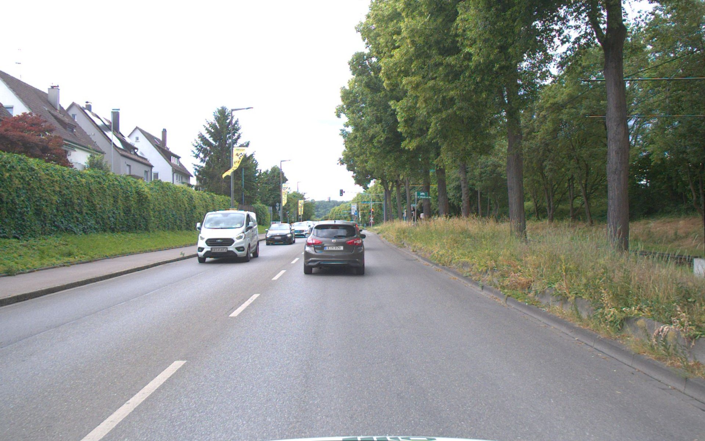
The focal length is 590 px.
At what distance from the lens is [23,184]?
21476 millimetres

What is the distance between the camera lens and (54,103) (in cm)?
5389

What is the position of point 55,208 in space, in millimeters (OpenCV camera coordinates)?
(-12099, -299, 23661)

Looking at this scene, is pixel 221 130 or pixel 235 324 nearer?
pixel 235 324

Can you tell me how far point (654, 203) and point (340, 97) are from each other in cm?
2380

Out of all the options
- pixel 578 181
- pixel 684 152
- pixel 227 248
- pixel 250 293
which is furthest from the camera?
pixel 578 181

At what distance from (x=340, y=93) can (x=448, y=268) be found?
2114cm

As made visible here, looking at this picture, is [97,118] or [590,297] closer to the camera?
[590,297]

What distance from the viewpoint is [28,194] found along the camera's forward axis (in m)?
21.9

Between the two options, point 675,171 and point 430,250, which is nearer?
point 430,250

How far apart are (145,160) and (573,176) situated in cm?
4815

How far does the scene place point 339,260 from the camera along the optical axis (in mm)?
16340

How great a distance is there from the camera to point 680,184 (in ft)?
124

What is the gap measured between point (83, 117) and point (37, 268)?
48.5 m

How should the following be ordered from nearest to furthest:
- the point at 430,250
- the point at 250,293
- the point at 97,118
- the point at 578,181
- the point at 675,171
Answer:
the point at 250,293
the point at 430,250
the point at 675,171
the point at 578,181
the point at 97,118

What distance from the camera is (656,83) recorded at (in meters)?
31.6

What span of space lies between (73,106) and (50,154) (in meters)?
35.9

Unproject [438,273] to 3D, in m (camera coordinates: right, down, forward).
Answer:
(2.37, 1.61, 17.58)

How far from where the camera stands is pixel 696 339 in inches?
245

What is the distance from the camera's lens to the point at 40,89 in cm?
5315

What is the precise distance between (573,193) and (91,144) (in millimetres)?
43772

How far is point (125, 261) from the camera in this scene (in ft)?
74.6

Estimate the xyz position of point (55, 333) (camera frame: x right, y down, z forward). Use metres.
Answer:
(-4.35, 1.59, 8.52)
